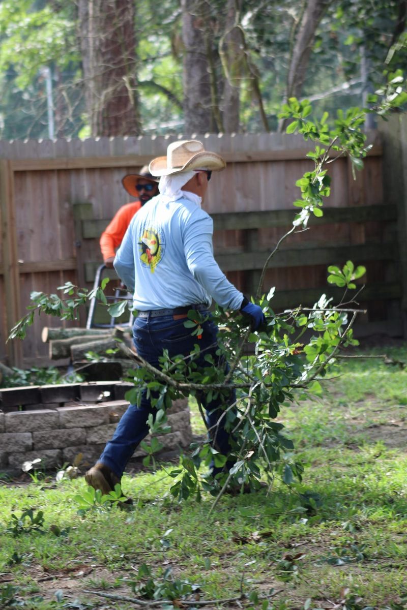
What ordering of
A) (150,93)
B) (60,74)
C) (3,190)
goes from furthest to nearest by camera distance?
(60,74) → (150,93) → (3,190)

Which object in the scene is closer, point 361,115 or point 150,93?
point 361,115

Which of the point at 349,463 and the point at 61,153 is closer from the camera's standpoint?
the point at 349,463

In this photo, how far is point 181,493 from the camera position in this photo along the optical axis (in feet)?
29.6

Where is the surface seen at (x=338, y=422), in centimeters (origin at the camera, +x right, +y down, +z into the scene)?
(105, 91, 1274)

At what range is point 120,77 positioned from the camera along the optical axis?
25859mm

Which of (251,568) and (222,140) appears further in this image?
(222,140)

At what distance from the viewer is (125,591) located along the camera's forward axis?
6961mm

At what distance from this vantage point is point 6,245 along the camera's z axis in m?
16.9

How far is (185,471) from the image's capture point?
904 cm

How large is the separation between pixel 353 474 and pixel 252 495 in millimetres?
949

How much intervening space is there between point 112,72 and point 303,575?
64.4 ft

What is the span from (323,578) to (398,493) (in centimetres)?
227

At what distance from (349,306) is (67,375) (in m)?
6.74

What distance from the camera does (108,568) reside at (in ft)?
24.6

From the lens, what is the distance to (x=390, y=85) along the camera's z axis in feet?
33.2

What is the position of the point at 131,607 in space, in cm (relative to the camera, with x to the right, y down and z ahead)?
(-29, 121, 658)

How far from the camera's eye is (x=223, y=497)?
930cm

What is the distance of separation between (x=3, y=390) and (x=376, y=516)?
154 inches

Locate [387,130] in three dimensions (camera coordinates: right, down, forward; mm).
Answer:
(2297, -2176, 20500)

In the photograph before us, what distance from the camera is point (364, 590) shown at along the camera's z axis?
663cm

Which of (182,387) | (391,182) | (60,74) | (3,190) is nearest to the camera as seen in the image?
(182,387)

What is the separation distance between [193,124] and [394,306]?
6.74 metres
